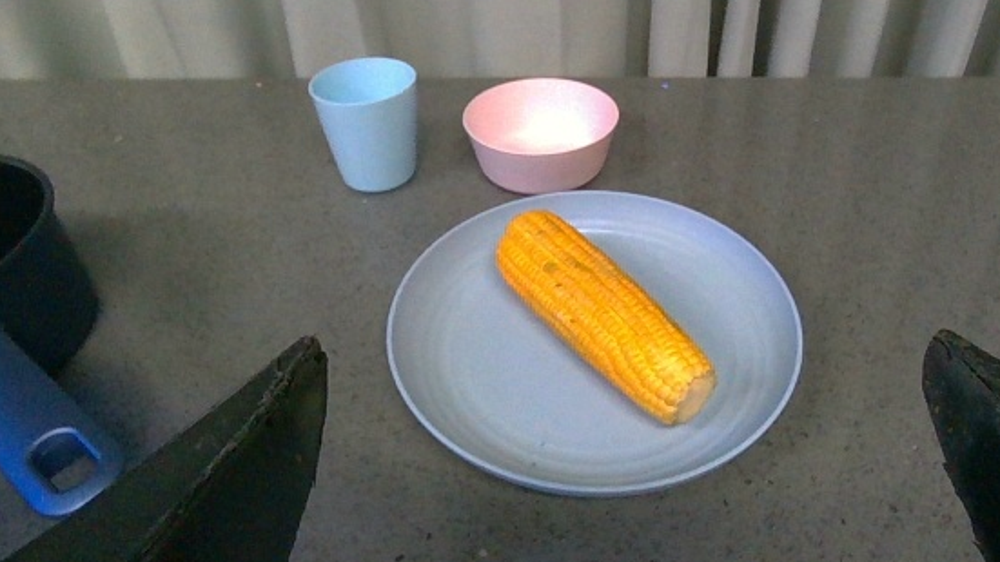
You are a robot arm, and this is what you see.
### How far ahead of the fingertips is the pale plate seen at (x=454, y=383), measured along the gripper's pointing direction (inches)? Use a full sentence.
Only counting the approach direction, the pale plate seen at (x=454, y=383) is forward of the fingertip plane by 8.0 in.

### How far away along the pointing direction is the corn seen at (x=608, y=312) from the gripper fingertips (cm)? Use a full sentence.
Depth-wise, along the approach, the corn seen at (x=608, y=312) lies in front of the fingers by 21.2 cm.

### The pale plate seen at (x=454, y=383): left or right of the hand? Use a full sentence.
Measured against the claw, the pale plate seen at (x=454, y=383) lies left.

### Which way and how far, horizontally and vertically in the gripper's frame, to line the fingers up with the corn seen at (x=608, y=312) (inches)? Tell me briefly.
It's 0.6 in to the right and 6.6 in down.

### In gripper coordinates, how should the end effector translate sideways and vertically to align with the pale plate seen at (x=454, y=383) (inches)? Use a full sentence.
Move the gripper 2.6 in to the left and 8.2 in down.

